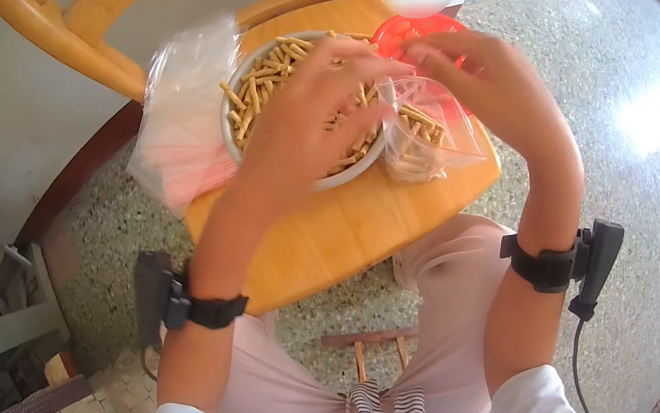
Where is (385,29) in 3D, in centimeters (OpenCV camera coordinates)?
(6.4, -22.7, 32.5)

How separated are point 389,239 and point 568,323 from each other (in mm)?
948

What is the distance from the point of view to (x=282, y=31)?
0.374m

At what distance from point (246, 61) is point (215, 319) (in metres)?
0.278

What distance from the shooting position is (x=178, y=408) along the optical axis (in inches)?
7.41

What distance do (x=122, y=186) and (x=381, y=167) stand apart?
2.829 ft

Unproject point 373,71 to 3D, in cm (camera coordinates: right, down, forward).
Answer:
(2.5, -8.5, 17.0)

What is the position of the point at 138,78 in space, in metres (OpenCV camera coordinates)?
(-0.271, -0.180, 0.321)

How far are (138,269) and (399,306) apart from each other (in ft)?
2.364

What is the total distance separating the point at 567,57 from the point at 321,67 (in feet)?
3.974

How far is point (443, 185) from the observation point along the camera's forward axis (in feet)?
1.177

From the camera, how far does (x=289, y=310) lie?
785 millimetres

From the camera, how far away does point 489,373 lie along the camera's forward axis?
0.764 ft

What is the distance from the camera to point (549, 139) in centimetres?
14.4

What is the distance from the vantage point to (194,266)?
211 mm

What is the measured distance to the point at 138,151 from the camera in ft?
1.128

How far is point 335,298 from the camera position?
2.560 feet
